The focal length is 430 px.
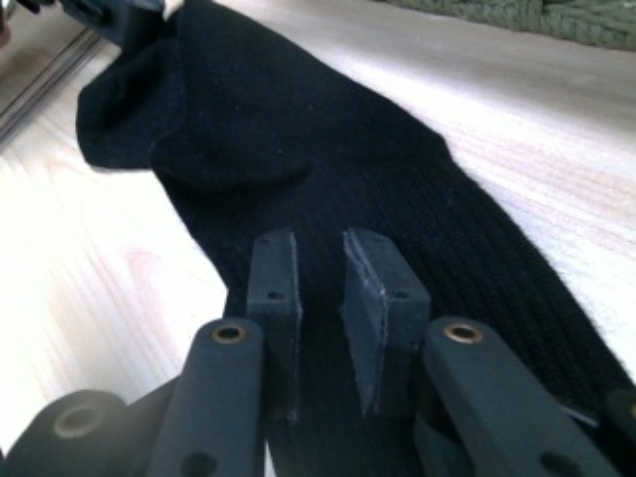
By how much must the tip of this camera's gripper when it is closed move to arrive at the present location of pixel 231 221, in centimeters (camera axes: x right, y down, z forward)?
(-2.5, -1.1, 1.5)

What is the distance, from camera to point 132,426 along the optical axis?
52 millimetres

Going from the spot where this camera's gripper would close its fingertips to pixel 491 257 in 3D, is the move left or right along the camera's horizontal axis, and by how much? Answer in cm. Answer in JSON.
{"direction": "right", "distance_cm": 3.6}

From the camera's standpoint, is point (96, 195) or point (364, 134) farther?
point (96, 195)

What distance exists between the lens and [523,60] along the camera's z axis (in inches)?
5.10

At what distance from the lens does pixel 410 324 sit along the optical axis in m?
0.072

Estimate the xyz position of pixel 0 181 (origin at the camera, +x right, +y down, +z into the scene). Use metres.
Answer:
(-0.156, -0.028, 0.198)

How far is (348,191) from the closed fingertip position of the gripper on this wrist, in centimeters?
2.0

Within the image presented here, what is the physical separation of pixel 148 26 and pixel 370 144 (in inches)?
4.71

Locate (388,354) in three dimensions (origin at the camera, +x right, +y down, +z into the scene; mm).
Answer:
(12, 19, 73)

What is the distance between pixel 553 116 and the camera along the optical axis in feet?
0.390

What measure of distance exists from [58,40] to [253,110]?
0.173 m

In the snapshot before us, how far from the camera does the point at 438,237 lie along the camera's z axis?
0.319 ft

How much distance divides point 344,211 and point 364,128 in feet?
0.097

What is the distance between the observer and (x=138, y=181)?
164 mm

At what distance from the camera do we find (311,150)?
0.131 metres

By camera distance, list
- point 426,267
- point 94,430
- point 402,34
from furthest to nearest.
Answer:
1. point 402,34
2. point 426,267
3. point 94,430

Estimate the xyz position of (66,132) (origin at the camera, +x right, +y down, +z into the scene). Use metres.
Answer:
(-0.121, -0.051, 0.198)

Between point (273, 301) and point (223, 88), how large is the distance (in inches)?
4.64

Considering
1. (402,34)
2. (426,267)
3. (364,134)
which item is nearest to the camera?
(426,267)

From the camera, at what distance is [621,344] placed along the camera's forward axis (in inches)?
3.49

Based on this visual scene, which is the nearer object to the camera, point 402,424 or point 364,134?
point 402,424

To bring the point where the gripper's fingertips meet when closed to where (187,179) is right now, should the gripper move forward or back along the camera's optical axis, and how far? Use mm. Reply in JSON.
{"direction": "forward", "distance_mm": 33}

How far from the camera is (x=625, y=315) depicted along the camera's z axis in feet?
0.309

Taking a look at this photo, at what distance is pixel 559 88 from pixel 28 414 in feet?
0.614

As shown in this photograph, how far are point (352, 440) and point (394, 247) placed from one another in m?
0.038
